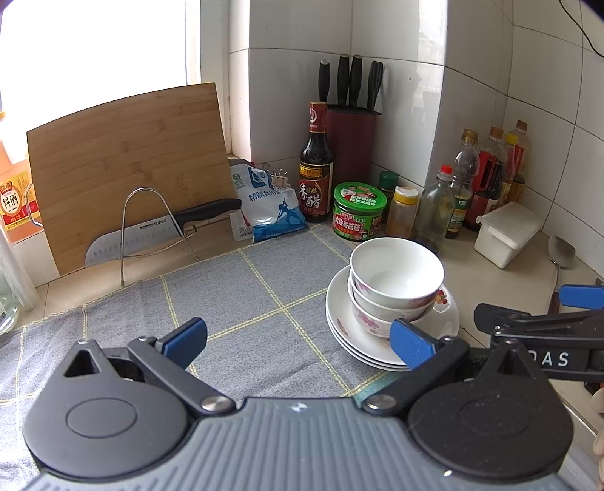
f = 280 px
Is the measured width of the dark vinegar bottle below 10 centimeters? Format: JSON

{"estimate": true}

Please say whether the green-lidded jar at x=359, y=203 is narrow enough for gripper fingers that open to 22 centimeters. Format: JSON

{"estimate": true}

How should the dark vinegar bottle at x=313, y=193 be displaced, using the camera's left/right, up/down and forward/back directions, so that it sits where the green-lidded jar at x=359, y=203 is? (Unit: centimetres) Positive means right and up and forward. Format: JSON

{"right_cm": 8.1, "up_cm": -2.8, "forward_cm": -4.8}

